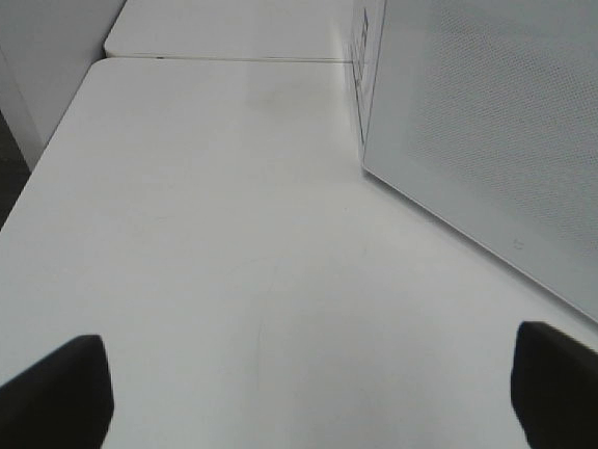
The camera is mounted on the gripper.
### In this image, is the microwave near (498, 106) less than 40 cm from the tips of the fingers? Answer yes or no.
Yes

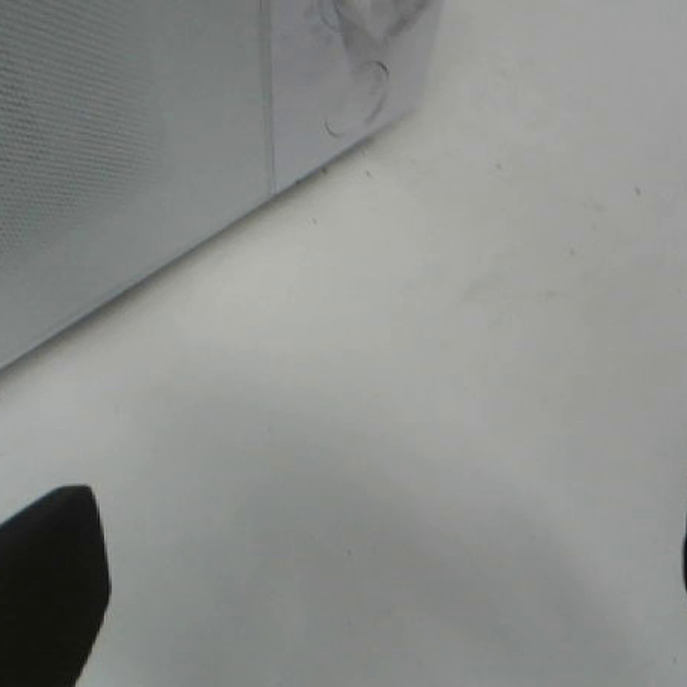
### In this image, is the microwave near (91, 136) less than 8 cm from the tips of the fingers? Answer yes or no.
No

